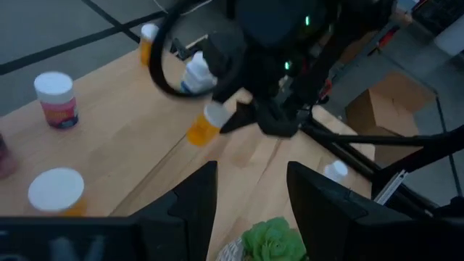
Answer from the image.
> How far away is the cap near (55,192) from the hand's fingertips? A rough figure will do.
22 centimeters.
